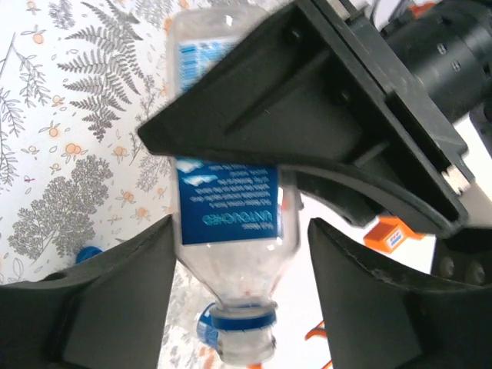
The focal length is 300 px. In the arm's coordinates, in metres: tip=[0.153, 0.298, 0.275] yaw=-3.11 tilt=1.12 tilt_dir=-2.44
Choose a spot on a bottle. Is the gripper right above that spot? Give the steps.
Bottle: at (236, 222)
Spot straight below the gripper: (8, 161)
Gap right in the image ≈ -0.026 m (measured parallel to the ground, though from here the point appears right of the landing spot)
Gap up in the image ≈ 0.013 m (measured parallel to the ground, though from here the point appears below the landing spot)
Image right, in the arm's axes = (cos(yaw), sin(yaw)) = (cos(-3.11), sin(-3.11)) = (-1.000, -0.032)
Image up, in the arm's axes = (-sin(yaw), cos(yaw)) = (0.032, -1.000)
Move = gap right × image right + gap up × image up = -0.026 × (-1.000, -0.032) + 0.013 × (0.032, -1.000) = (0.026, -0.012) m
Goal = tip + move = (0.153, 0.298) + (0.026, -0.012) = (0.179, 0.286) m
Distance to move = √(0.026² + (-0.012)²) = 0.029 m
Lined up (within 0.02 m)? 0.029 ≥ 0.02, so no
